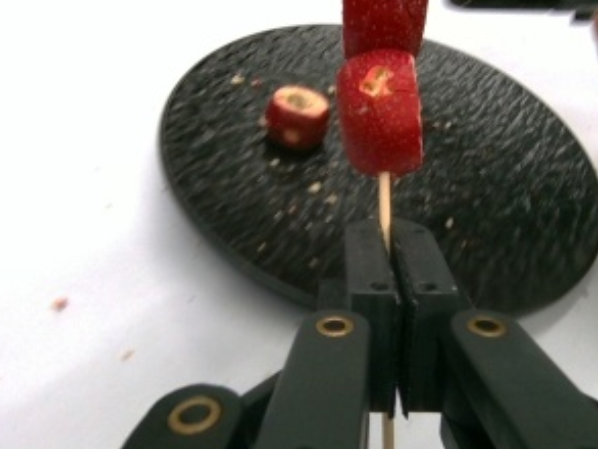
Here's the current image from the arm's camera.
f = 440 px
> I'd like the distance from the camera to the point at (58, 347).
153 mm
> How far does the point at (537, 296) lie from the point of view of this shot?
156 mm
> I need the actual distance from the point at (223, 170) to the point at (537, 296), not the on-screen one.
134 mm
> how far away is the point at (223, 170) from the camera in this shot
191 mm
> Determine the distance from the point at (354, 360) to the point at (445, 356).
17 mm
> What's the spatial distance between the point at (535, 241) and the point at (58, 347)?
187 mm
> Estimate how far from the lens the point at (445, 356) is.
67 mm
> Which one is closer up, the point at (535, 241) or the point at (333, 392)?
the point at (333, 392)
